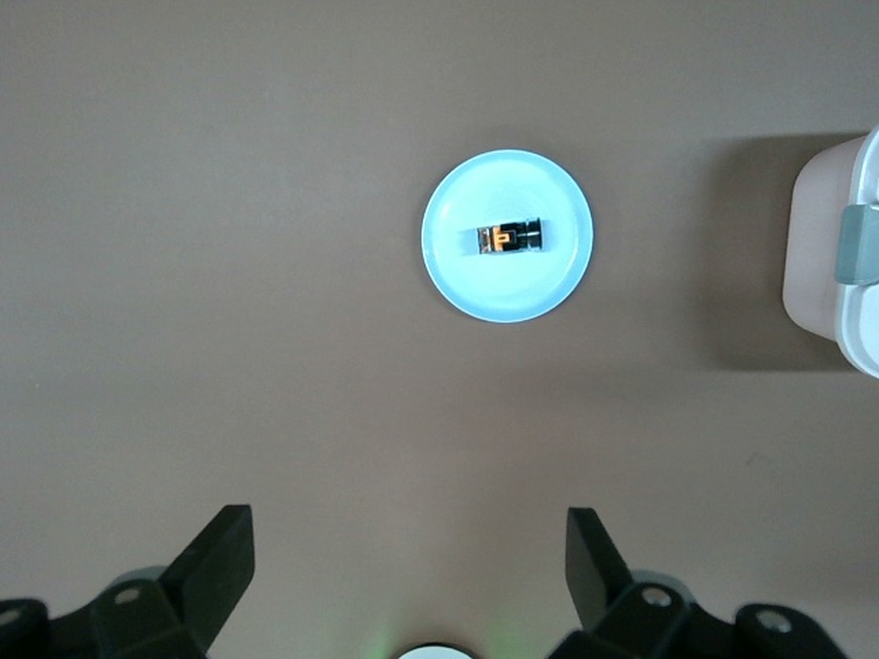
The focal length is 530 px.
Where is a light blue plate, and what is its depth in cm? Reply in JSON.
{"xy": [501, 186], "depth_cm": 57.9}
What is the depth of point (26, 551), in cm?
71.0
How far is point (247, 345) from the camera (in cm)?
63.8
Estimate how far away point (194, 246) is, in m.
0.62
